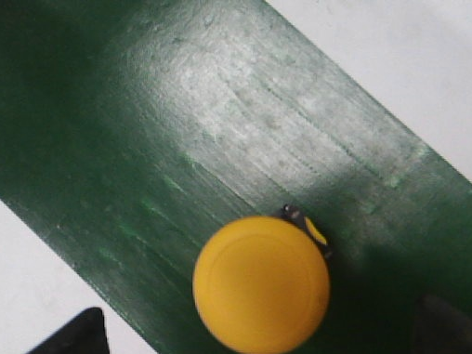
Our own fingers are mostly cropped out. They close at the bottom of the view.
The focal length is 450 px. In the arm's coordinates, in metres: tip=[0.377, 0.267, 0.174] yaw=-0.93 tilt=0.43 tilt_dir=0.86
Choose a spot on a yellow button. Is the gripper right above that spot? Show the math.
Yellow button: at (261, 285)
Where the gripper would land: (267, 328)
Error right in the image ~ -0.001 m
Error up in the image ~ 0.012 m
Image right, in the arm's axes = (cos(yaw), sin(yaw)) = (cos(-0.93), sin(-0.93)) = (0.598, -0.802)
Image up, in the arm's axes = (-sin(yaw), cos(yaw)) = (0.802, 0.598)
Move = error right * image right + error up * image up = -0.001 * (0.598, -0.802) + 0.012 * (0.802, 0.598) = (0.009, 0.008) m
New position = tip + move = (0.377, 0.267) + (0.009, 0.008) = (0.386, 0.275) m
Length of the move = sqrt(0.009**2 + 0.008**2) = 0.012 m
Lined up (within 0.02 m)? 0.012 < 0.02, so yes
